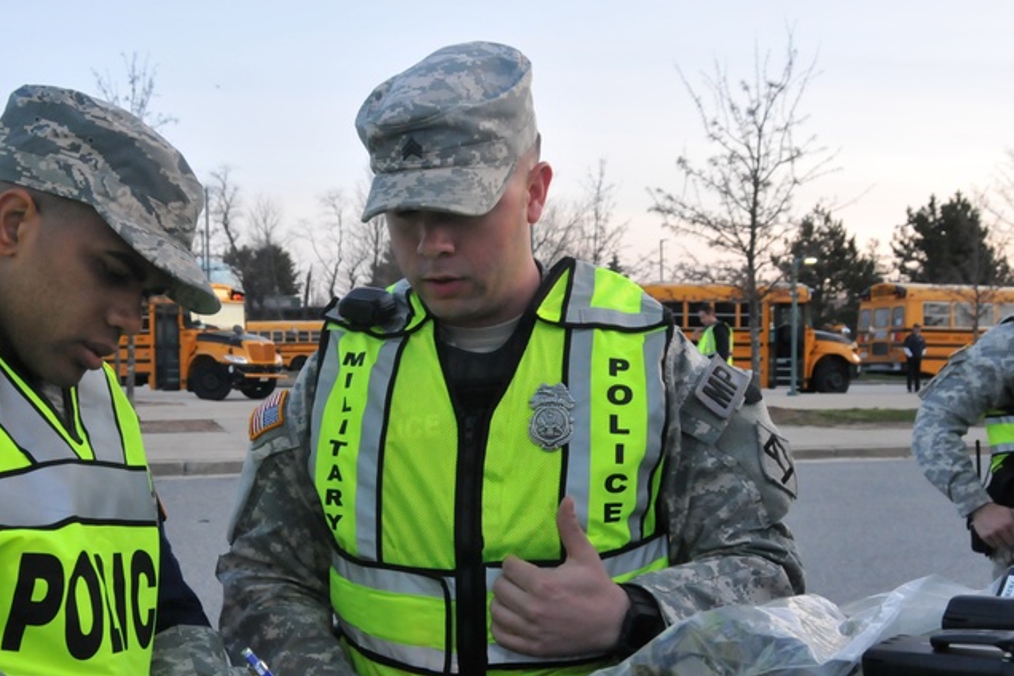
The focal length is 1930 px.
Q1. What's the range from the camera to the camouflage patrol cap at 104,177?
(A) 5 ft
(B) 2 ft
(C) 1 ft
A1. A

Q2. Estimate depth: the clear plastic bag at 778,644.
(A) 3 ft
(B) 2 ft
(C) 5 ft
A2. C

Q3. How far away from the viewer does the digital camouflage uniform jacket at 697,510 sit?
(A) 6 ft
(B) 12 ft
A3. A

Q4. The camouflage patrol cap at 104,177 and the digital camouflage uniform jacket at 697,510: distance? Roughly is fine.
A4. 2 ft

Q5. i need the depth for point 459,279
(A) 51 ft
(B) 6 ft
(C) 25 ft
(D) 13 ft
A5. B

